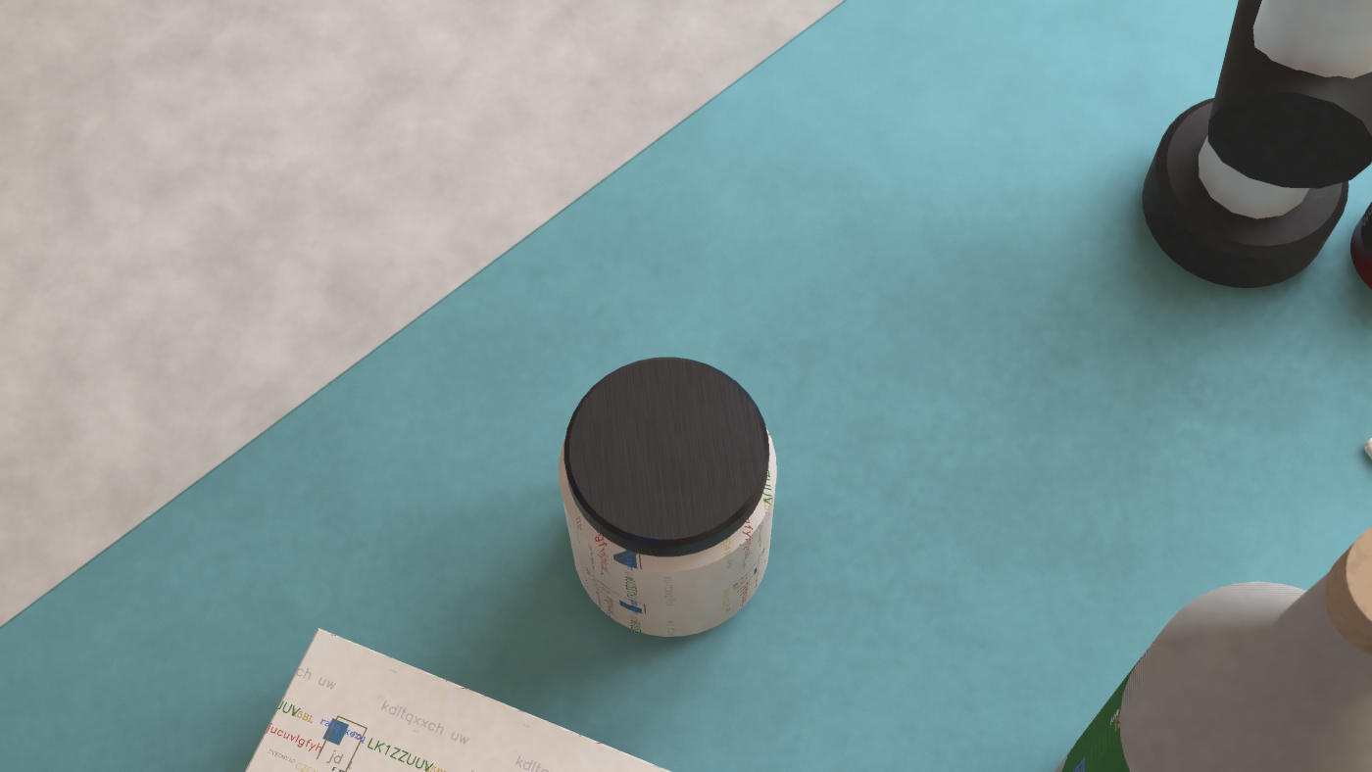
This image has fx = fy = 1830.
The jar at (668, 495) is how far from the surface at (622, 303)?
17.1 cm.

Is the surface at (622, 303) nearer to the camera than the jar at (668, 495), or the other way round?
The jar at (668, 495).

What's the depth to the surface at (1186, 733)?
52.5 cm.

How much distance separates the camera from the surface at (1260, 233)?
78.0 cm.

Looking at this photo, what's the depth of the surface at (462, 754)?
67.3 cm.

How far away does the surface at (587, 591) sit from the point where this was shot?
74.4 cm.

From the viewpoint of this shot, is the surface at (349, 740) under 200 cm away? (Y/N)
Y.

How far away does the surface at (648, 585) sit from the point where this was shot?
68.2 cm.

